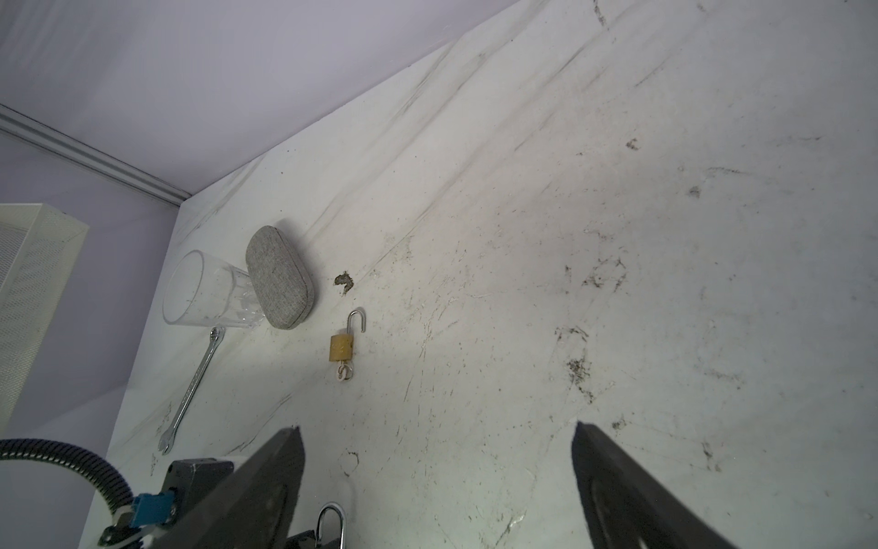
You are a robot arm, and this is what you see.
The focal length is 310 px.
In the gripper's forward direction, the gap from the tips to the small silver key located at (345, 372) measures 0.17 m.
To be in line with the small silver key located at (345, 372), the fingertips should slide 0.09 m left.
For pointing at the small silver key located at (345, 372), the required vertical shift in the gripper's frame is down.
